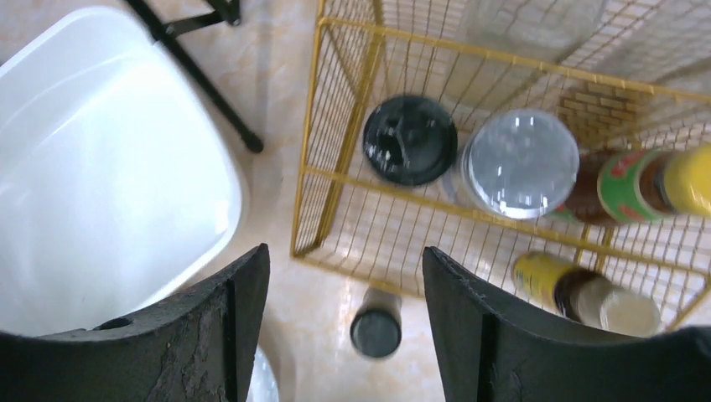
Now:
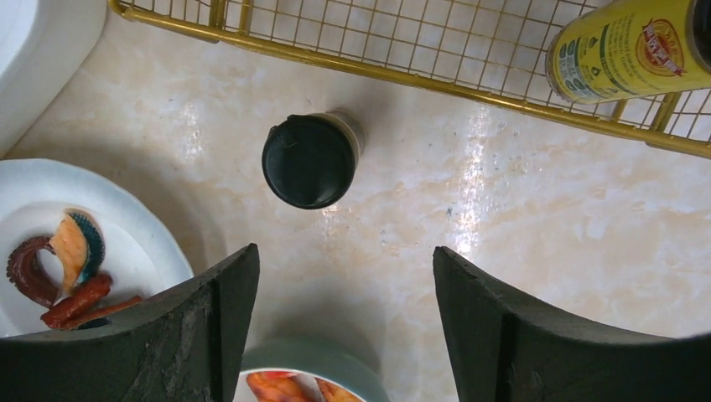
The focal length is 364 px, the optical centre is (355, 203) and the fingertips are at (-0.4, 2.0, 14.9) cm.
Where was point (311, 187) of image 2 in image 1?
[377, 347]
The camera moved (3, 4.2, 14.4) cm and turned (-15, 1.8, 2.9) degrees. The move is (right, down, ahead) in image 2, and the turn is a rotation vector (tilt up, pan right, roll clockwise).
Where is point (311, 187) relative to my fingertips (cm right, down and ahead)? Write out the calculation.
Same point in image 1: (377, 347)
Lens distortion: small
With the camera's turn undone = (377, 347) rotated by (15, -1.8, -2.9) degrees = (369, 244)
Disparity in x = 369 - 311 = 58 px
Pixels from centre = 369 - 355 = 14 px
Depth = (focal length * move right - pixels from centre * move ahead) / disparity = (364 * 3 - 14 * 14.4) / 58 = (1092 - 201.6) / 58 = 890.4 / 58 = 15.4 cm
Right of the camera = (x - centre x) * depth / focal length = (311 - 355) * 15.4 / 364 = -1.9 cm
Down from the camera = (y - centre y) * depth / focal length = (187 - 203) * 15.4 / 364 = -0.7 cm
Offset = (right, down, depth) - fingertips = (-1.9, -0.7, 15.4) - (-0.4, 2.0, 14.9) = (-1.5, -2.7, 0.5) cm
Between the fingers? no
